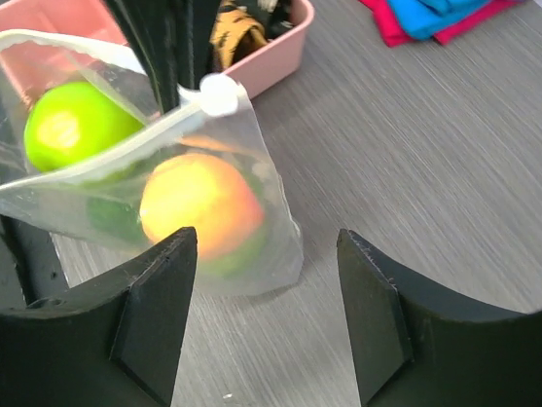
Guess how far the surface at 532,190 is from the lens. (Unit: m) Roughly 0.423 m from the viewpoint.
Guess how far the surface at 126,10 is from the lens. (Unit: m) Roughly 0.132 m from the viewpoint.
Guess how far the surface at 330,367 is from the lens. (Unit: m) Roughly 0.359 m from the viewpoint.
Guess how far the surface at 171,83 is from the lens. (Unit: m) Roughly 0.164 m from the viewpoint.
Guess how far the surface at 449,285 is from the lens. (Unit: m) Roughly 0.386 m from the viewpoint.
